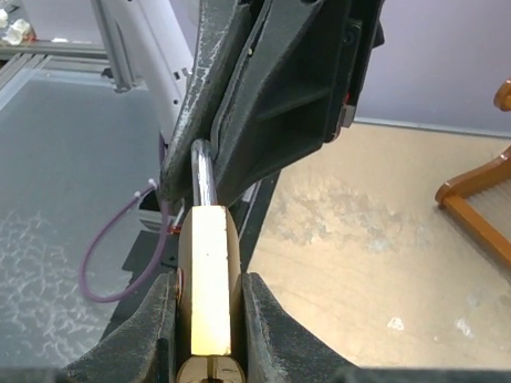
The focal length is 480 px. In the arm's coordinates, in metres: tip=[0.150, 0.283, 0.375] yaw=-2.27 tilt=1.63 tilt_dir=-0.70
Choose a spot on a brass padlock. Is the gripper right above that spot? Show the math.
Brass padlock: pixel (207, 280)
Where the gripper would land: (212, 280)
Gap right in the image ≈ 0.001 m
Gap up in the image ≈ -0.017 m
Image right, in the arm's axes = (cos(yaw), sin(yaw)) = (cos(-2.27), sin(-2.27)) = (-0.644, -0.765)
Image up, in the arm's axes = (-sin(yaw), cos(yaw)) = (0.765, -0.644)
Move = gap right × image right + gap up × image up = 0.001 × (-0.644, -0.765) + (-0.017) × (0.765, -0.644) = (-0.014, 0.010) m
Goal = tip + move = (0.150, 0.283) + (-0.014, 0.010) = (0.136, 0.293) m
Length of the move = √((-0.014)² + 0.010²) = 0.017 m
Lined up (within 0.02 m)? 0.017 < 0.02, so yes
